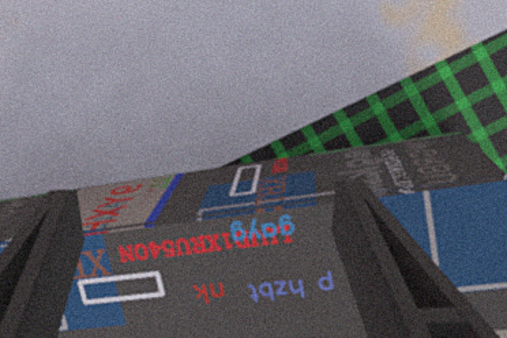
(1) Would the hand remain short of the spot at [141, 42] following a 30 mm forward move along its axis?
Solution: Yes.
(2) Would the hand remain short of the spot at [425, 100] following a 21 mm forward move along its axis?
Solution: Yes.
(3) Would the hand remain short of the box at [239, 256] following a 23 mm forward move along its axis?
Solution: No.
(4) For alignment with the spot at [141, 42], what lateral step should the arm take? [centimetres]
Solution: 1.6 cm to the left, approximately.
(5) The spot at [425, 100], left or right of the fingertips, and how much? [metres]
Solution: For the spot at [425, 100]: 0.053 m to the right.
